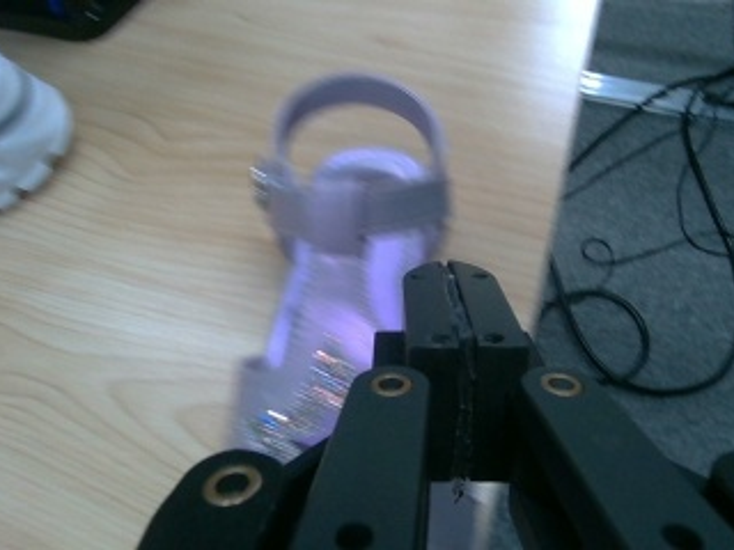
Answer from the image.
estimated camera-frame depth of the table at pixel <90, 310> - 20.4 cm
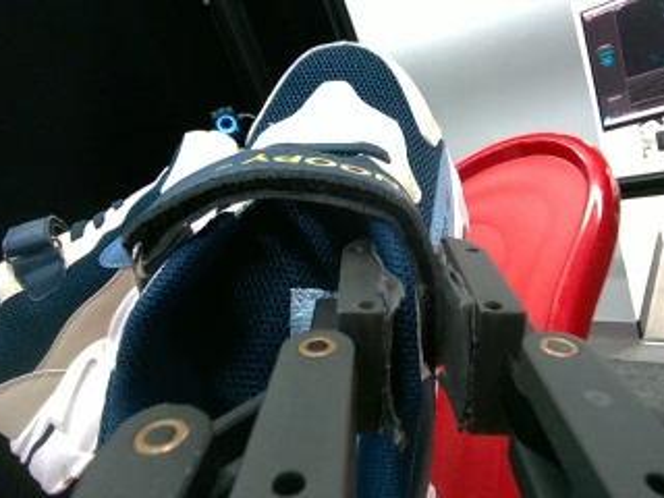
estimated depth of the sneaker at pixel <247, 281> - 11.9 cm
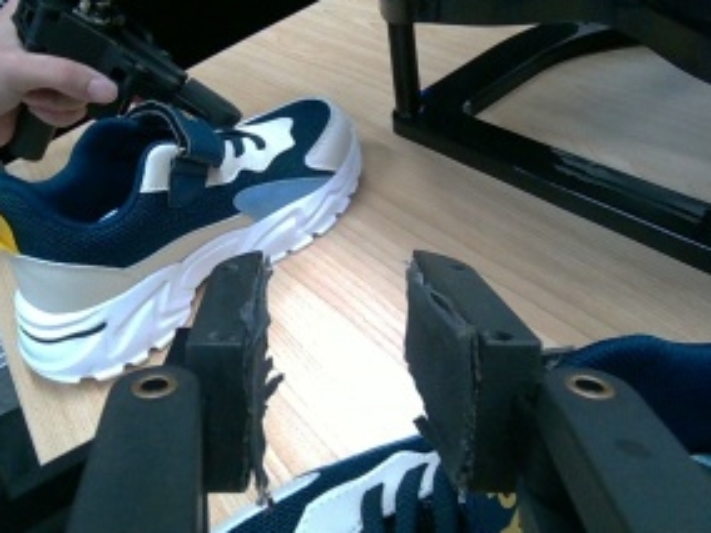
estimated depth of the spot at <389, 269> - 28.8 cm
